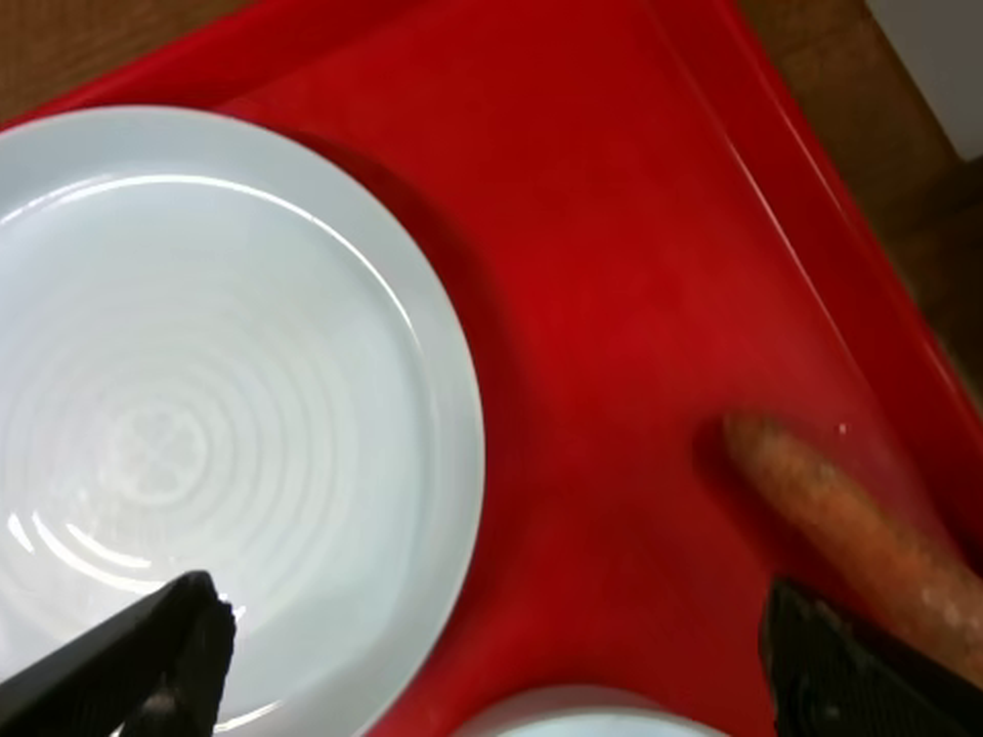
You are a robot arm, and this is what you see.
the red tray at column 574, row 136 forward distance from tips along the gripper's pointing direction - 14 cm.
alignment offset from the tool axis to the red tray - 2 cm to the right, 5 cm up.
